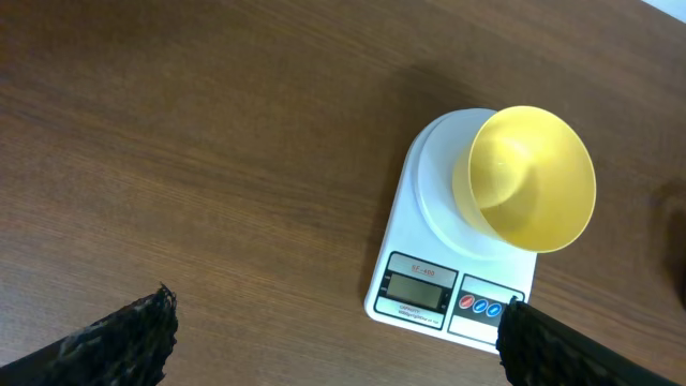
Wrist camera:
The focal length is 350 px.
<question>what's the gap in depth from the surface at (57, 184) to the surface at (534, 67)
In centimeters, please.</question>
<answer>12.9</answer>
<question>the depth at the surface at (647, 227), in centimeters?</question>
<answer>40.7</answer>
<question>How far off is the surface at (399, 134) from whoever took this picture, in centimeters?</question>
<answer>35.1</answer>
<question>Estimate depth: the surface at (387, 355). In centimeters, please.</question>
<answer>31.4</answer>
